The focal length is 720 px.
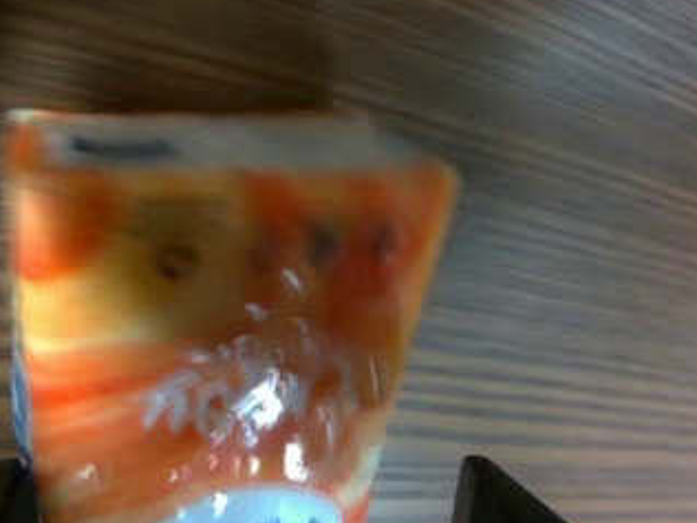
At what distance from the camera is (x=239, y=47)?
0.325 ft

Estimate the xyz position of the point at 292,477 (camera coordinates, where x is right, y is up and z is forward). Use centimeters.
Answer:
(-0.8, -2.8, 9.4)

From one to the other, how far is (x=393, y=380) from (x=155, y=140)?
0.04 metres

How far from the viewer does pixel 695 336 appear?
19.3cm

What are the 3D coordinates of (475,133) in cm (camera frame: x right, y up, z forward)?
(2.1, 2.2, 12.7)

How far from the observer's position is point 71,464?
0.261 feet

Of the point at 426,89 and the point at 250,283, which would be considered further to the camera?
the point at 426,89

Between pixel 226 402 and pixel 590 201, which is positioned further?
pixel 590 201

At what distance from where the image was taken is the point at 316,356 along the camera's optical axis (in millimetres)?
88

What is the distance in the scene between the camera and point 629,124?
0.471ft

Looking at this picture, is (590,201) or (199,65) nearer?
(199,65)

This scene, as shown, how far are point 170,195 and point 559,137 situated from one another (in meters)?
0.09

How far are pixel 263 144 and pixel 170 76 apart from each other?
0.76 inches

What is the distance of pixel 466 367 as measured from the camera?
0.16m

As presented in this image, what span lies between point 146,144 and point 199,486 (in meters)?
0.04

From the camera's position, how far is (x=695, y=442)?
22.4cm

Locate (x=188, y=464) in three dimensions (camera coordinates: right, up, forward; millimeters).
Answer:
(-20, -25, 86)

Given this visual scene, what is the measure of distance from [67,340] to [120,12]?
44 millimetres

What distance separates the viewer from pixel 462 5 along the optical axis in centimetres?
11.3

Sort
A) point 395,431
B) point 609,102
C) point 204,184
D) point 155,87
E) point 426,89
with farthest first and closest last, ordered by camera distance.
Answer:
point 395,431 > point 609,102 > point 426,89 > point 155,87 > point 204,184

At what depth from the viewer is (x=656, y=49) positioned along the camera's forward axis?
13.7 cm

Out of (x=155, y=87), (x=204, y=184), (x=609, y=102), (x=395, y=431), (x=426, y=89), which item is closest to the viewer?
(x=204, y=184)
